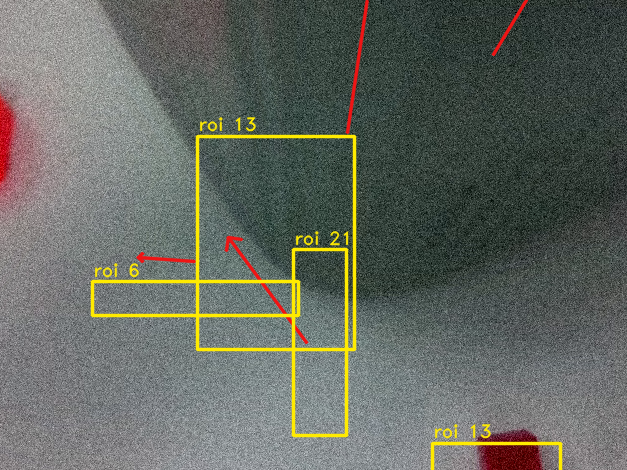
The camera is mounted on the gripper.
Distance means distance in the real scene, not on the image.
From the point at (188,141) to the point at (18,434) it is 0.107 m.
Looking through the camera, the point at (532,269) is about 0.251 m away.
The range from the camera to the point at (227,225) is 0.256 m.
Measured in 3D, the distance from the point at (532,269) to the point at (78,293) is 0.149 m.
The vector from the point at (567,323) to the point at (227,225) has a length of 0.115 m.
